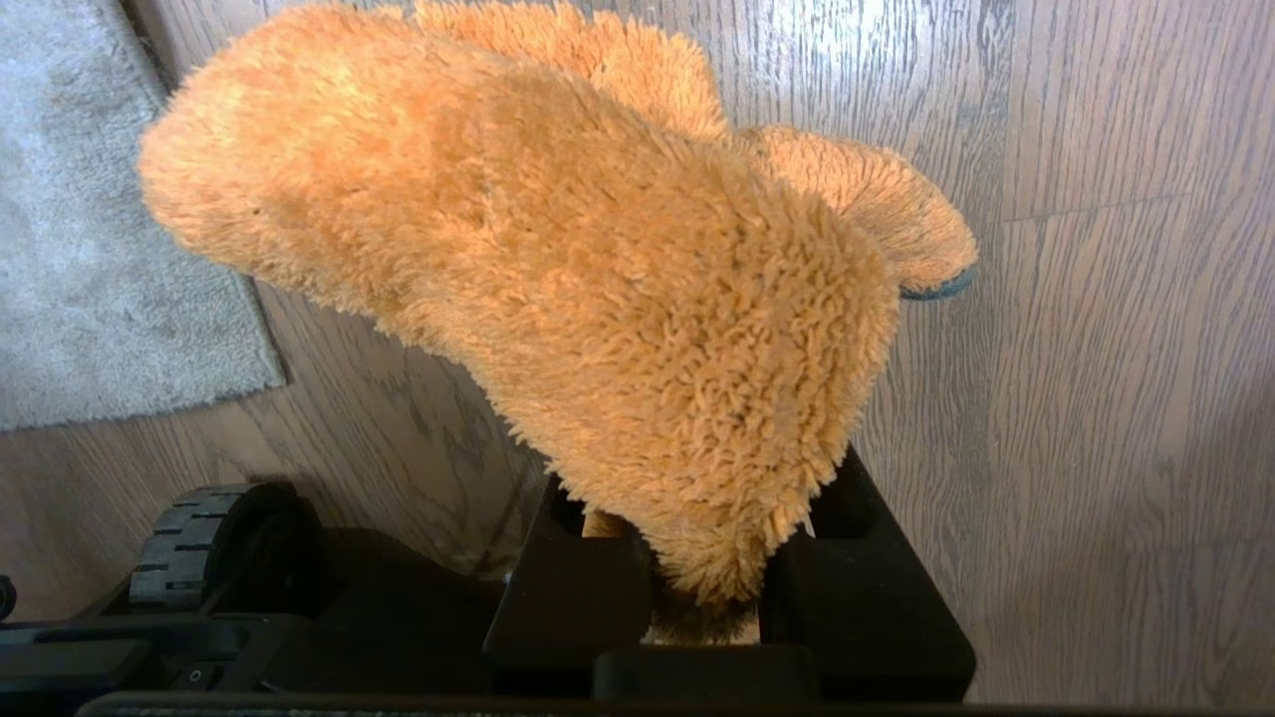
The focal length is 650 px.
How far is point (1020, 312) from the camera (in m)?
0.470
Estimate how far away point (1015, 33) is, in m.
0.397
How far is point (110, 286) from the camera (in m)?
0.439
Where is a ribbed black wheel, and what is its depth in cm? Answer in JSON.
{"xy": [192, 551], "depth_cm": 42.3}
